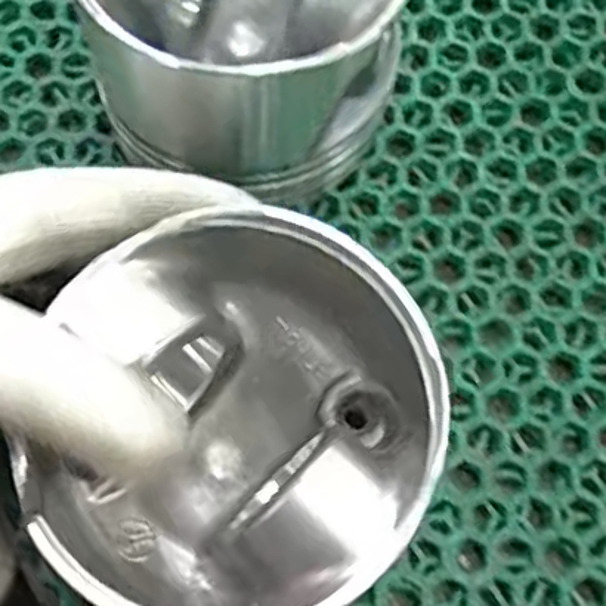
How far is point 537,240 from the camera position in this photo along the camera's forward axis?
0.27 m

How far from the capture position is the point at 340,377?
216 millimetres

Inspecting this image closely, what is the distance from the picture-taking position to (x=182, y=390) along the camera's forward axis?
213 mm

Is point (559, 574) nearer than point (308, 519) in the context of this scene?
No

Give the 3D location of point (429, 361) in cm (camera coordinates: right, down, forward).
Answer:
(2.5, 1.2, 18.3)

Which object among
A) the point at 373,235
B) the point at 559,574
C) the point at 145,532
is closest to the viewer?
the point at 145,532

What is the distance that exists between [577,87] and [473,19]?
0.04 meters

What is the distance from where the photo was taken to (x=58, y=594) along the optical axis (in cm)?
22.7

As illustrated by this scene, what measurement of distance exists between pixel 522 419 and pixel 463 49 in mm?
121

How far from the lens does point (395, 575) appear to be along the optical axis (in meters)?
0.24

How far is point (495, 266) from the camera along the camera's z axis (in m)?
0.27

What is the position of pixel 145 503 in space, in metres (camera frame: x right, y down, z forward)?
(-0.037, 0.047, 0.205)

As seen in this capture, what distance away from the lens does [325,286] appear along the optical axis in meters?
0.21

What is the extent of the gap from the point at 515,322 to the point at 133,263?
12.4 centimetres

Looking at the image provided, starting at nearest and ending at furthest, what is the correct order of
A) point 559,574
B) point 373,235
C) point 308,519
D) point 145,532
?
point 308,519 < point 145,532 < point 559,574 < point 373,235

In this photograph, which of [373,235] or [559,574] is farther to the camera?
[373,235]

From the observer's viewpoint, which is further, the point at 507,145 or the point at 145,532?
the point at 507,145

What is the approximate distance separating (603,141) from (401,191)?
0.213ft

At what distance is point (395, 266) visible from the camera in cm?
26.9

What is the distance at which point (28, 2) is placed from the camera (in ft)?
0.96

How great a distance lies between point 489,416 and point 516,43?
0.12 metres

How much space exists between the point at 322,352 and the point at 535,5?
0.15m

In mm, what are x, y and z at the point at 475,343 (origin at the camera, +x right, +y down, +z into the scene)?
(49, 12, 262)
